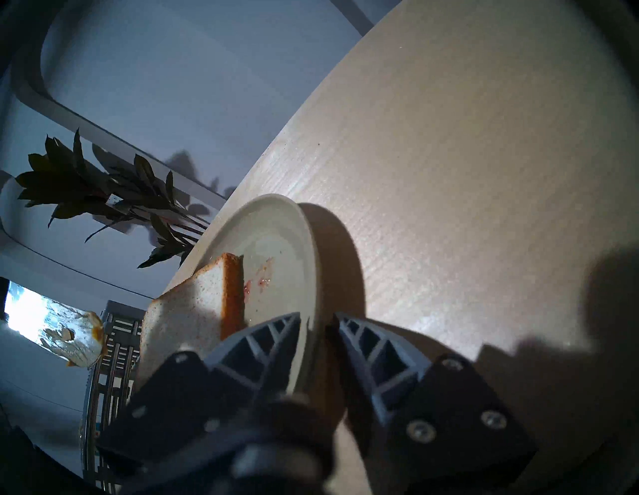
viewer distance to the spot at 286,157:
25.3cm
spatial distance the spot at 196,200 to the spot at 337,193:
153.6cm
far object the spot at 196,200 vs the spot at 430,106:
the spot at 196,200
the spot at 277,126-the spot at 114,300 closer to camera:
the spot at 277,126
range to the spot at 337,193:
16.4cm
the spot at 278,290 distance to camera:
14.4cm
